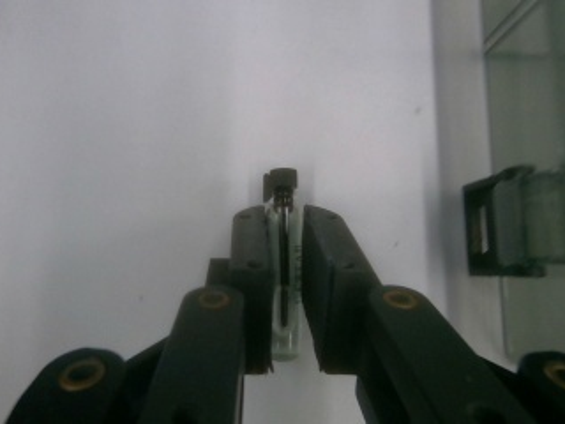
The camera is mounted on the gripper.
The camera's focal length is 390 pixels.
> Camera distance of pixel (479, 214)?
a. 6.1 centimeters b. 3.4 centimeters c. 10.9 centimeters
c
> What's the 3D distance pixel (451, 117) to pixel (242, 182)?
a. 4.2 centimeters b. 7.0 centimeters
b
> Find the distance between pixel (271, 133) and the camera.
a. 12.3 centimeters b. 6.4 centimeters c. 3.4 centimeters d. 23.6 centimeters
a
